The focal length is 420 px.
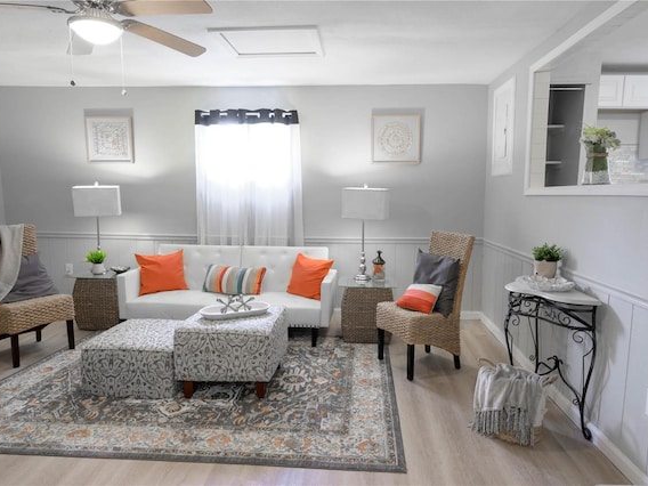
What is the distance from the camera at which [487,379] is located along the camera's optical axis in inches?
92.8

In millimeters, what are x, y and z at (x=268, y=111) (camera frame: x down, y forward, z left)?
(-1336, 4301, 560)

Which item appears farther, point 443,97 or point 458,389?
point 443,97

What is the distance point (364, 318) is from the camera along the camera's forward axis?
3749 millimetres

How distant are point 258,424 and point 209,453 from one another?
13.5 inches

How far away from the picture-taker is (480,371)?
2422mm

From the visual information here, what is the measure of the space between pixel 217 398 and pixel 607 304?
2.37 m

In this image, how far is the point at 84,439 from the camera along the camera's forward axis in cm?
233

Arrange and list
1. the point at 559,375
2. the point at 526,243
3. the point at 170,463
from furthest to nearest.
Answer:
1. the point at 526,243
2. the point at 559,375
3. the point at 170,463

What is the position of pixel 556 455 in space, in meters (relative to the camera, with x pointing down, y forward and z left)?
(1.11, 2.19, -1.21)

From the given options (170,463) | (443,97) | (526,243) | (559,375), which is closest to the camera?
(170,463)

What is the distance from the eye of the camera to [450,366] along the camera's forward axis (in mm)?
3303

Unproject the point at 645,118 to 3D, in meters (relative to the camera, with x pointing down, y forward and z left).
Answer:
(-1.18, 3.96, -3.04)

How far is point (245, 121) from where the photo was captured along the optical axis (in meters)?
4.33

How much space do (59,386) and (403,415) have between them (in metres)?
2.34

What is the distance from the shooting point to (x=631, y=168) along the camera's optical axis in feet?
13.3

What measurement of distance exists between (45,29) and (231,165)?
1.90 metres

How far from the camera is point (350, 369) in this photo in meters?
3.25

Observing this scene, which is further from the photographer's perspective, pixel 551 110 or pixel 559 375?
pixel 551 110

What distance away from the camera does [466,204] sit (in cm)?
436

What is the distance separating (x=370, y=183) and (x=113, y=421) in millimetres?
3061

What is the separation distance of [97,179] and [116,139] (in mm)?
495

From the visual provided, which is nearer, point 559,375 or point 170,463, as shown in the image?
point 170,463
